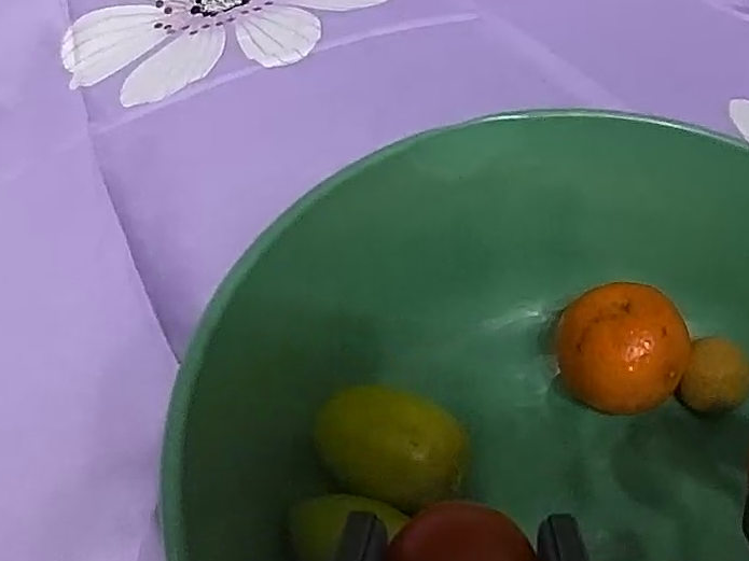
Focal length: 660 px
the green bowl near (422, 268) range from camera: 0.200 metres.
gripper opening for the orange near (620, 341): 0.042 metres.
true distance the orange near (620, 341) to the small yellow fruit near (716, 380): 0.039 metres.
